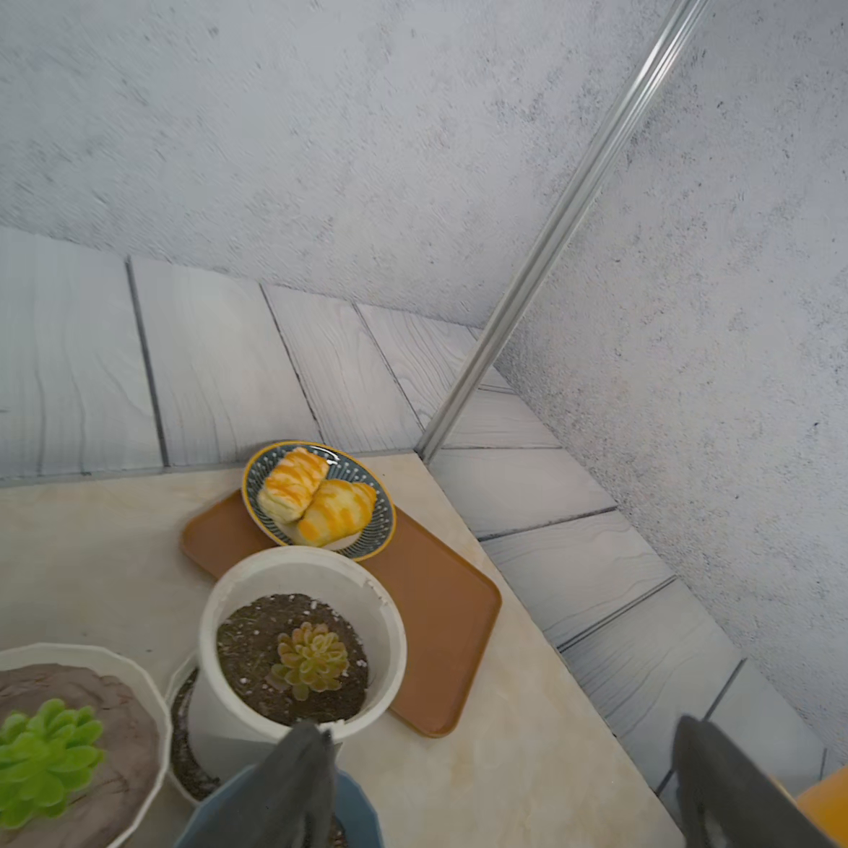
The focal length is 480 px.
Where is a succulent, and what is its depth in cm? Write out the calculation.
Location: (32, 763)
Endpoints: (9, 715), (46, 817)
Size in pixels = sqrt((46 - 9)^2 + (817 - 715)^2) = 109 px
Physical size: about 5.8 cm
Depth = focal length * physical size / size in pixels = 480 * 5.8 / 109 = 25.5 cm
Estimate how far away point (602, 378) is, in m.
0.748
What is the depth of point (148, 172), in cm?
41.7
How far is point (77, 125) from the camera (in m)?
0.369
